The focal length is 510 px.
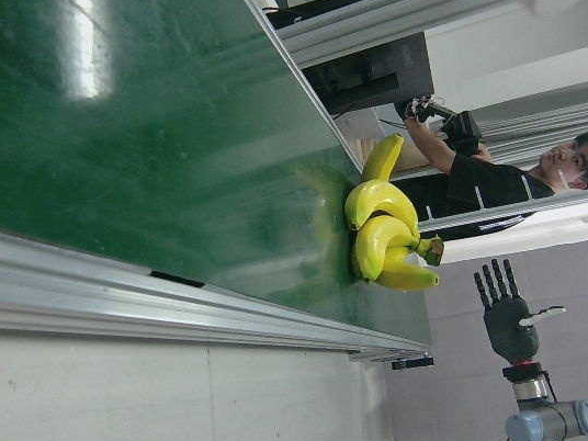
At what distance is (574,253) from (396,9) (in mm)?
1228

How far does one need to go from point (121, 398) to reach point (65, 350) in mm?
85

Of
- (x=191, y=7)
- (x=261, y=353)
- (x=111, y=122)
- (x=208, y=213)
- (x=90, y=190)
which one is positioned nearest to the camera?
(x=90, y=190)

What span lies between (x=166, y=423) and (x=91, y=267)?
40.1 centimetres

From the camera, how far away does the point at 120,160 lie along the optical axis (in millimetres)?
210

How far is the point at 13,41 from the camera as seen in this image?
169mm

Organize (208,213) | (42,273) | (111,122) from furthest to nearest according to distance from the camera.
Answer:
(208,213) > (111,122) > (42,273)

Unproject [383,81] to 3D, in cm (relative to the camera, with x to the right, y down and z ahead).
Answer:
(22.1, -34.3, 126.8)

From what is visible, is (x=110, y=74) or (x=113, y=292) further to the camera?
(x=110, y=74)

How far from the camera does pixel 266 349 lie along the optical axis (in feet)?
2.653

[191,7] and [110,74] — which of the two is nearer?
[110,74]

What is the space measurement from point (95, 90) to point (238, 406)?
0.572m

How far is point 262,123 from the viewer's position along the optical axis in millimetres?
404

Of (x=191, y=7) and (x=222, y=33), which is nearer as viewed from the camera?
(x=191, y=7)

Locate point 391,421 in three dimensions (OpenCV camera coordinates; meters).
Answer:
(0.311, 0.646, 1.614)

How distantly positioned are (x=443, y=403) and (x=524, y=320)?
486 mm

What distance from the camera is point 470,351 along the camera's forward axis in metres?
1.602

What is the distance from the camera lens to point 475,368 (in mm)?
1586

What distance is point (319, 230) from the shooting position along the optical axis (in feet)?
1.725

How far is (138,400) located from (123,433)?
0.037 metres

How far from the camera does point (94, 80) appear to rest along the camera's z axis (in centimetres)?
20.5

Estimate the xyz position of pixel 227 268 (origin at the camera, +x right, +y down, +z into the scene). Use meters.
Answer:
(-0.038, 0.027, 0.289)

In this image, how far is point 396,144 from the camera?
79.1 centimetres
